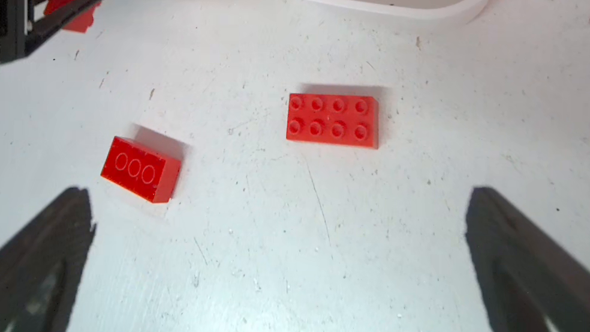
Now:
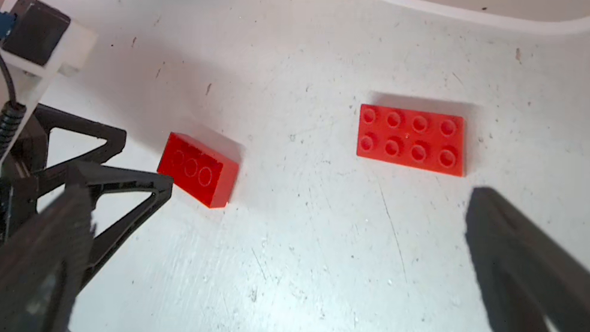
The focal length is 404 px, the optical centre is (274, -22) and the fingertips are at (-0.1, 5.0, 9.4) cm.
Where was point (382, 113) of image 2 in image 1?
[307, 100]
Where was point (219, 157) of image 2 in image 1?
[161, 155]
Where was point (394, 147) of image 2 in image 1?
[317, 128]
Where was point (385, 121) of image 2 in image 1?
[309, 106]
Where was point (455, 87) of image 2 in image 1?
[369, 74]
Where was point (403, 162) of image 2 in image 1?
[324, 141]
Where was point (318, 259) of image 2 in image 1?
[255, 238]
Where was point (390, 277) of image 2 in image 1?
[316, 244]
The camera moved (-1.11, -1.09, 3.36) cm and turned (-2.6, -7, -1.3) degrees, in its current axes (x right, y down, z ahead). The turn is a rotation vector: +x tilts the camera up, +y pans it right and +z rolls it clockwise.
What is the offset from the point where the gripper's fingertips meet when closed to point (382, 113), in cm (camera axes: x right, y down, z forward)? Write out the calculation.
In image 1: (307, 100)
Lens distortion: small
Corrected for the turn = (307, 100) rotated by (2.6, 7, 1.3) degrees = (354, 83)
Disparity in y = 83 - 113 = -30 px
Pixels from centre = 83 - (-22) = 105 px
Depth = (focal length × move down - pixels from centre × move ahead) / disparity = (404 × (-1.09) - 105 × 3.36) / (-30) = (-440.36 - 352.8) / (-30) = -793.16 / (-30) = 26.4 cm
Right of the camera ≈ 7.1 cm
Down from the camera ≈ 8.3 cm
Offset = (right, down, depth) - fingertips = (7.1, 8.3, 26.4) - (-0.1, 5.0, 9.4) = (7.2, 3.3, 17.0) cm
Would the fingertips close on that exact spot? no
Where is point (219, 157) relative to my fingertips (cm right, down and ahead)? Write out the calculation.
In image 1: (161, 155)
Lens distortion: small
Corrected for the turn = (161, 155) rotated by (2.6, 7, 1.3) degrees = (211, 127)
Disparity in y = 127 - 157 = -30 px
Pixels from centre = 127 - (-22) = 149 px
Depth = (focal length × move down - pixels from centre × move ahead) / disparity = (404 × (-1.09) - 149 × 3.36) / (-30) = (-440.36 - 500.64) / (-30) = -941 / (-30) = 31.4 cm
Right of the camera ≈ -4.2 cm
Down from the camera ≈ 13.0 cm
Offset = (right, down, depth) - fingertips = (-4.2, 13.0, 31.4) - (-0.1, 5.0, 9.4) = (-4.1, 8.0, 22.0) cm
Would the fingertips close on that exact spot? no
